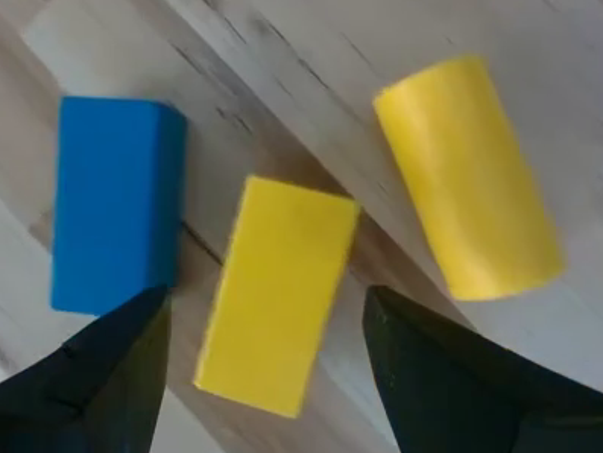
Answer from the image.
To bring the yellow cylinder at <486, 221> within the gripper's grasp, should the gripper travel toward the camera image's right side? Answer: Yes.
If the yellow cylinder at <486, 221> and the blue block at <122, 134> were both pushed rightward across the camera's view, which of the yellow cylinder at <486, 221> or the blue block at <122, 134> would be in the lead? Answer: The yellow cylinder.
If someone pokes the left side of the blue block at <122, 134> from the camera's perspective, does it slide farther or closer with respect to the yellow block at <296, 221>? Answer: Closer.
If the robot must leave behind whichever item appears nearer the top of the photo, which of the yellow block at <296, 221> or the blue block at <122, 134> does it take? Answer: The yellow block.
